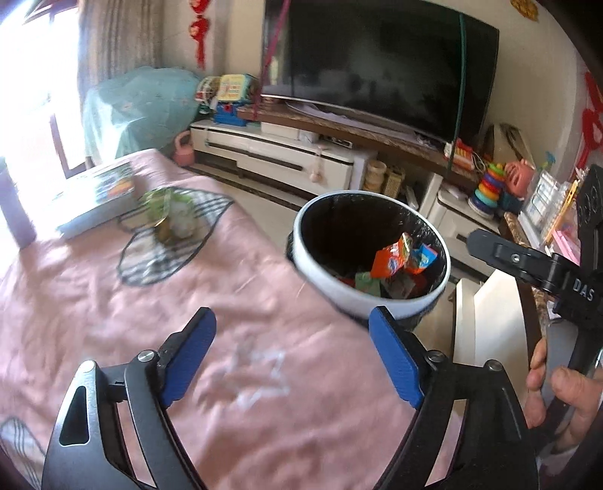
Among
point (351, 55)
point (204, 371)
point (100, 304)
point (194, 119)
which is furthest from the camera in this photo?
point (194, 119)

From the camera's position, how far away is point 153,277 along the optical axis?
0.229 metres

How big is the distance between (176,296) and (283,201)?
3.520 ft

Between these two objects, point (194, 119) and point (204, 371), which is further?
point (194, 119)

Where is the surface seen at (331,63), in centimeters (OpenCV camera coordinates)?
(21.1, -94.2, 90.3)

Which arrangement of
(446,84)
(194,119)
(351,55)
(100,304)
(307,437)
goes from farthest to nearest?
1. (194,119)
2. (351,55)
3. (446,84)
4. (100,304)
5. (307,437)

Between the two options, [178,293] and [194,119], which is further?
[194,119]

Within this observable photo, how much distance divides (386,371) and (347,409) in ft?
0.158

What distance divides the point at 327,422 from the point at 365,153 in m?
1.108

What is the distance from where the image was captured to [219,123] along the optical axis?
132.2 centimetres

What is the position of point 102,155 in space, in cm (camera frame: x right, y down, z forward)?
(-147.8, -72.2, 127.0)

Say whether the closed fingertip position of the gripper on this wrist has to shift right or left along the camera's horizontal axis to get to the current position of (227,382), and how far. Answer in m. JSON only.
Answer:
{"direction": "left", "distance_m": 0.051}

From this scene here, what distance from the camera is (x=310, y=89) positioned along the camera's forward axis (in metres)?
1.056

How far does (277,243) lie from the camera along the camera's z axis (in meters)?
1.021

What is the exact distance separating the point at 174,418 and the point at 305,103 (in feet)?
4.594

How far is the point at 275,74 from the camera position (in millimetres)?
1100

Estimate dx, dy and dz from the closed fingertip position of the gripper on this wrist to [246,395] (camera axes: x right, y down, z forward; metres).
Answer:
(-0.034, 0.082, 0.023)

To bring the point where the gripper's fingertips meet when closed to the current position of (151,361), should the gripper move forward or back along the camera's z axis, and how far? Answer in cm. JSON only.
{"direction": "back", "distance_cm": 6.6}

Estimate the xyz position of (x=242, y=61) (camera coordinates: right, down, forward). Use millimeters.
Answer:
(-343, -1345, 1257)

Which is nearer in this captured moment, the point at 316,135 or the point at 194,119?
the point at 316,135

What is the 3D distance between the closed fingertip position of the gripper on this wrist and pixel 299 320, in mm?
81

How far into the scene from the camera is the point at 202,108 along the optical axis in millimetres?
1371

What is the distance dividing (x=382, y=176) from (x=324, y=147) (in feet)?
1.031

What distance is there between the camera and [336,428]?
0.136 m

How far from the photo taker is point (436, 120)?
79.6cm

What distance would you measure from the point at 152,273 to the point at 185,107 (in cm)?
157.2

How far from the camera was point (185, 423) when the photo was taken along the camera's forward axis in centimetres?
12.8
